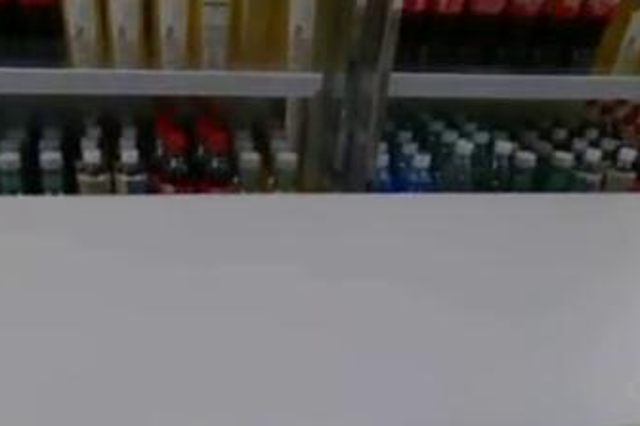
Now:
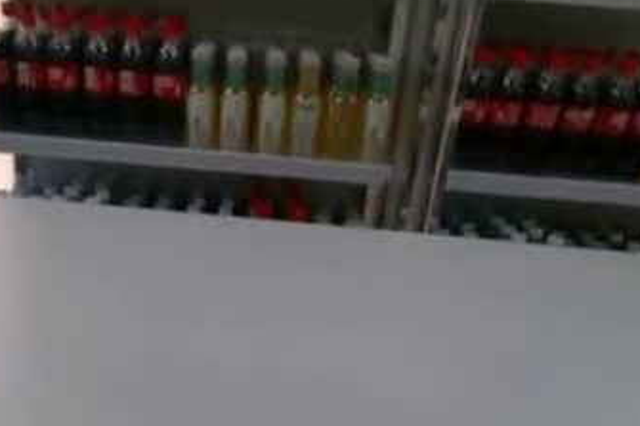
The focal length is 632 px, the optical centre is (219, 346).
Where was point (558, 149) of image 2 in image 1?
[505, 39]
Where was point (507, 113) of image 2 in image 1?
out of view
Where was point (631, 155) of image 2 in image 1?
[582, 40]
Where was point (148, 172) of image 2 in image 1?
[25, 101]
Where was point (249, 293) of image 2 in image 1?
[235, 377]
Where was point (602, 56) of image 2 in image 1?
out of view
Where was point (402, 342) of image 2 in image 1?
out of view
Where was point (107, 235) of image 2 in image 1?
out of view
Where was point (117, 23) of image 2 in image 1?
out of view
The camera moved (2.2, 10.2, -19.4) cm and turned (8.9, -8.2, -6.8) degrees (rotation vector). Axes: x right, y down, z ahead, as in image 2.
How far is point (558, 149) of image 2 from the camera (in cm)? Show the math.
In image 1: (505, 39)
Lens distortion: small
With the camera's turn undone = (505, 39) rotated by (-8.9, 8.2, 6.8) degrees = (632, 174)
Disparity in x = 632 - 558 = 74 px
Pixels from centre = 632 - 219 = 413 px
Depth = (focal length × move right - pixels from centre × move ahead) / disparity = (632 × 2.2 - 413 × (-19.4)) / 74 = (1390.4 - (-8012.2)) / 74 = 9402.6 / 74 = 127.1 cm
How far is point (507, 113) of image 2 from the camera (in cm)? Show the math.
In image 1: out of view, so can't triangulate
Depth ≈ 125.2 cm
